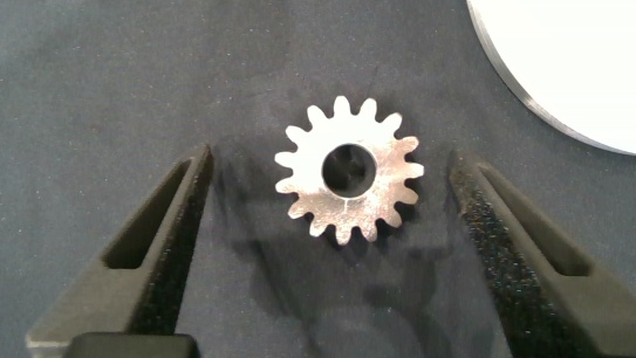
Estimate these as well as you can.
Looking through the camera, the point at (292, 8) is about 12.7 cm away.
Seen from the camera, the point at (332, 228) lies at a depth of 13.6 cm.
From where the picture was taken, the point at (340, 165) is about 13.0 cm away.
